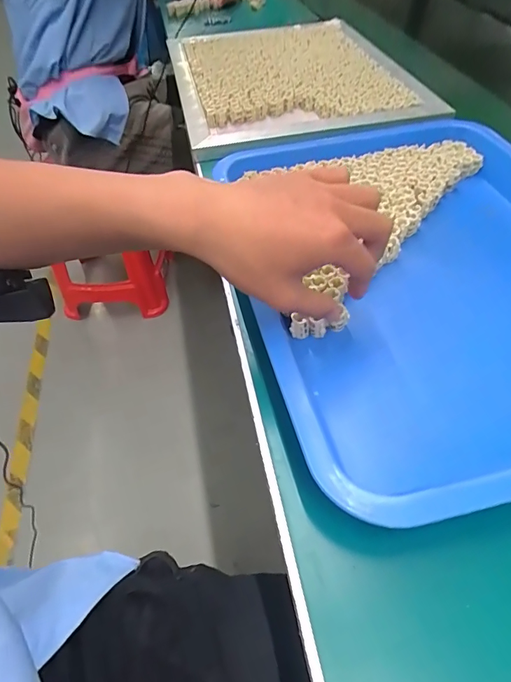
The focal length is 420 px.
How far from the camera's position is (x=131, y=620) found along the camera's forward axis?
34.0 cm

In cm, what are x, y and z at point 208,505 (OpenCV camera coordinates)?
(-11.4, 40.4, 104.3)

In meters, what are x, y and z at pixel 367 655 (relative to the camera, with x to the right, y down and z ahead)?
(0.068, 0.190, 0.257)

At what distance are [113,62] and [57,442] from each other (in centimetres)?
105.1

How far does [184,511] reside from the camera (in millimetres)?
1041

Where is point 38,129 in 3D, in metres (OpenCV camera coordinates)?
(-0.522, -0.508, 1.018)

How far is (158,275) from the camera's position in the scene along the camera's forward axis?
54.76 inches

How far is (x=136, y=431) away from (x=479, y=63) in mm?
1662

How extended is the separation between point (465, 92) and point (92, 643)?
1.012m

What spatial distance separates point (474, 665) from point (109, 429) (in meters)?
1.206

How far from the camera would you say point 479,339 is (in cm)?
39.2

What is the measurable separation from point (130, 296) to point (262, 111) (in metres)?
0.876

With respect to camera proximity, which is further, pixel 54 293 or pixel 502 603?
pixel 54 293

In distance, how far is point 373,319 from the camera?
1.227ft

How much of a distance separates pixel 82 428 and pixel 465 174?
4.030ft

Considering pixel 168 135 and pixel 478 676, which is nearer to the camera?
pixel 478 676

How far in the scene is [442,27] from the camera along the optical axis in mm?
1309

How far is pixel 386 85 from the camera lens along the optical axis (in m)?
0.649

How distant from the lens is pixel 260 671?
0.310 metres

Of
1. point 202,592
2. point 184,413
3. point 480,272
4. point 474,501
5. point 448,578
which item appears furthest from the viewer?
point 184,413

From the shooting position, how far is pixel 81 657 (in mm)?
318

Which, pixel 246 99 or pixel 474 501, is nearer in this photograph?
pixel 474 501

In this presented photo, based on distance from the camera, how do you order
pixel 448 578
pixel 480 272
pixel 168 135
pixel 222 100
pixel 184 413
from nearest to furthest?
pixel 448 578, pixel 480 272, pixel 222 100, pixel 168 135, pixel 184 413
